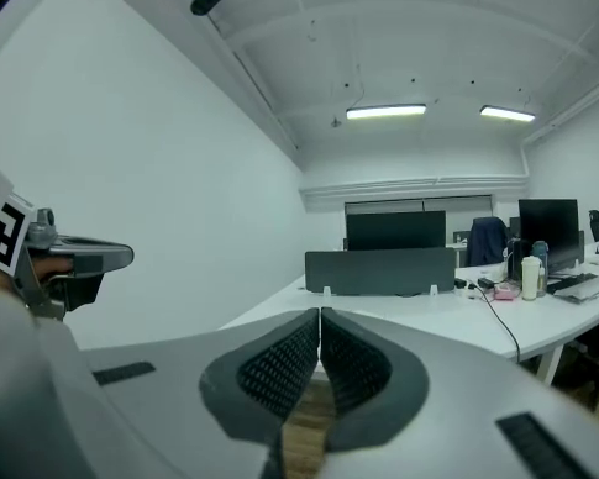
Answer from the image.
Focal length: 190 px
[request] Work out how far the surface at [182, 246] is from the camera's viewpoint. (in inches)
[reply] Maybe 46.0 in.
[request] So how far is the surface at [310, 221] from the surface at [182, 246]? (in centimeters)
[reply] Around 319.0 cm.
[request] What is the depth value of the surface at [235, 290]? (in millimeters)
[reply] About 1691 mm.
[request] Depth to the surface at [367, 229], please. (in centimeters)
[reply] 103.8 cm or so.
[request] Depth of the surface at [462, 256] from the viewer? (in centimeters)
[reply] I'd estimate 259.7 cm.
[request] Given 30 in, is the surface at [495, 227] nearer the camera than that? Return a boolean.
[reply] False
